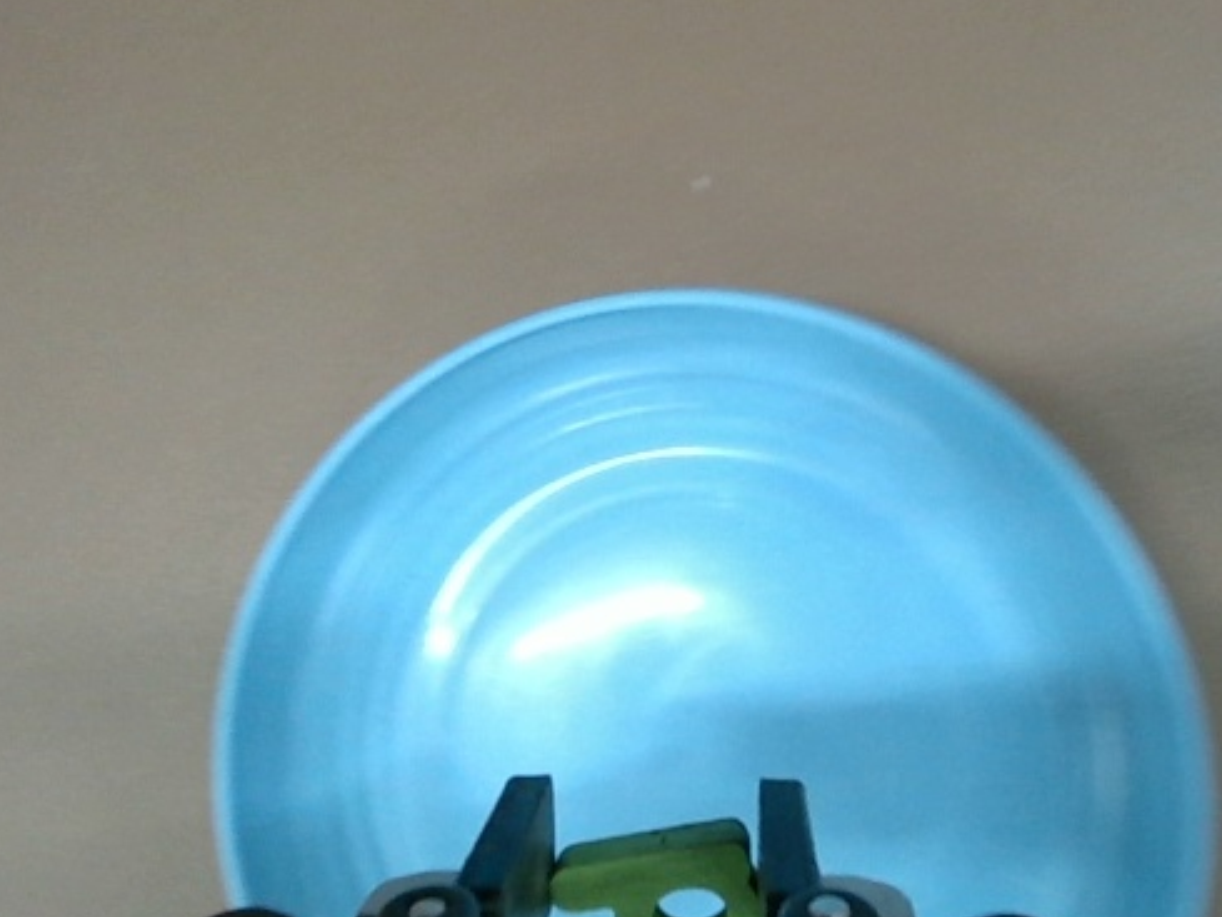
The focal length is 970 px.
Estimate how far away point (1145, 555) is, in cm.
20.3
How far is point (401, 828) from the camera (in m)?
0.213
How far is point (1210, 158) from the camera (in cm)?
20.1
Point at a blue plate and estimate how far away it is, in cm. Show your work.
Position in the image: (668, 548)
Edges: (249, 592), (1191, 667)
Size in the image = √((1191 − 249)² + (667 − 592)²) = 945 px
Real size ≈ 18.7 cm
Distance = focal length × real size / size in the image = 970 × 18.7 / 945 = 19.2 cm
